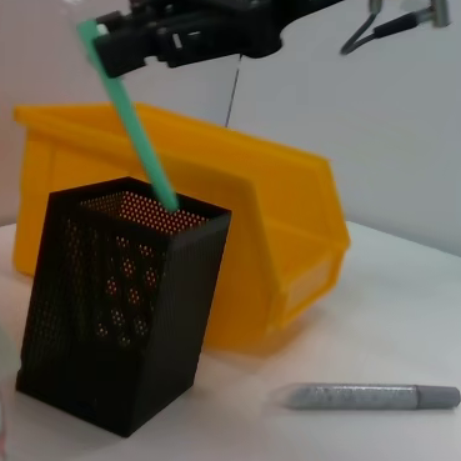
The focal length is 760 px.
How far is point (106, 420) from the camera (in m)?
0.39
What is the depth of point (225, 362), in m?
0.49
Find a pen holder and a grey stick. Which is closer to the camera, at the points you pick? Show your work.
Pen holder: at (125, 299), depth ≈ 37.9 cm
Grey stick: at (367, 397), depth ≈ 46.7 cm
Comparison: 37.9 < 46.7
Answer: pen holder
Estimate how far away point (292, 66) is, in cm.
91.8
